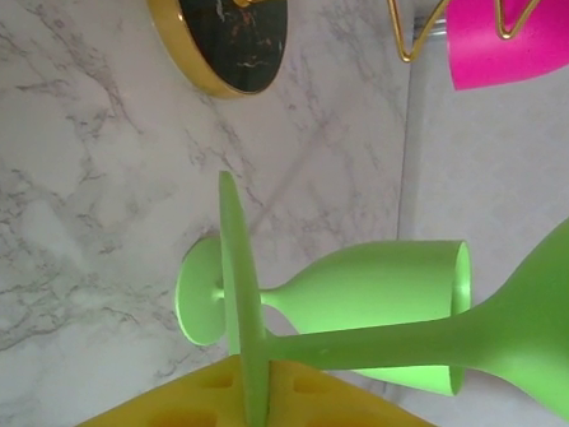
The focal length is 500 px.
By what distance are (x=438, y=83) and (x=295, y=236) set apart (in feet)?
1.909

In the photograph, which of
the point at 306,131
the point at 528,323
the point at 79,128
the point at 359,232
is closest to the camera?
the point at 528,323

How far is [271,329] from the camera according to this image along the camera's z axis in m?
0.432

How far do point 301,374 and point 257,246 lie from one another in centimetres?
32.6

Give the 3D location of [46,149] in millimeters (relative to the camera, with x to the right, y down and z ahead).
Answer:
(-112, -30, 229)

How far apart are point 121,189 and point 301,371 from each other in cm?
21.4

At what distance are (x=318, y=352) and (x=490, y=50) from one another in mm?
287

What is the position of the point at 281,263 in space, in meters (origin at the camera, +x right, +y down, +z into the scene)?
(-0.003, 0.045, 0.450)

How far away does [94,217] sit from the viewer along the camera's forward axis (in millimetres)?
255

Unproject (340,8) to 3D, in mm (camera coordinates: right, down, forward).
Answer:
(63, -233, 577)

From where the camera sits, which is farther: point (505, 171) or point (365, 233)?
point (505, 171)

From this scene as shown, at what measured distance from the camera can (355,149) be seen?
631mm

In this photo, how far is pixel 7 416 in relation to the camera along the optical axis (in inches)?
8.23

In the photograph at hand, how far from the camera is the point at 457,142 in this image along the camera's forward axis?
34.67 inches

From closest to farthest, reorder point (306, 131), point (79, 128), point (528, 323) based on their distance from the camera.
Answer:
point (528, 323)
point (79, 128)
point (306, 131)

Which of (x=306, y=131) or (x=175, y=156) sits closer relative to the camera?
(x=175, y=156)

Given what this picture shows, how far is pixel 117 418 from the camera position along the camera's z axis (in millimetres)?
66

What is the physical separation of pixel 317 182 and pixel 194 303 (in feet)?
0.771

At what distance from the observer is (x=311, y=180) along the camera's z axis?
1.665ft

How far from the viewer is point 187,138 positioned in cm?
32.5

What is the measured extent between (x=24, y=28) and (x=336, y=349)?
0.201 metres

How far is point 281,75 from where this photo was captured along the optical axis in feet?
1.464
